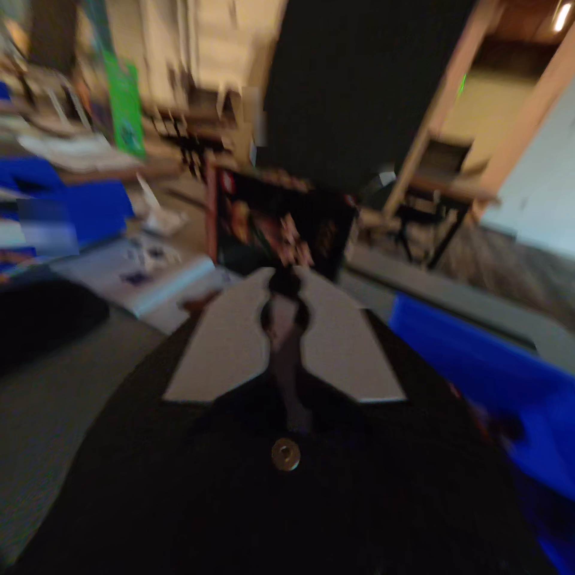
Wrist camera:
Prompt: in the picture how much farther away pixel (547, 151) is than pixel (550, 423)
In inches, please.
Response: Around 116.0 in.

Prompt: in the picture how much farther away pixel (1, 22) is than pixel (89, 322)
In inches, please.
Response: Around 159.2 in.

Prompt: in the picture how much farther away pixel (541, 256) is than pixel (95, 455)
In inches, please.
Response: Around 124.8 in.

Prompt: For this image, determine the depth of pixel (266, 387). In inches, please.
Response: Around 11.8 in.

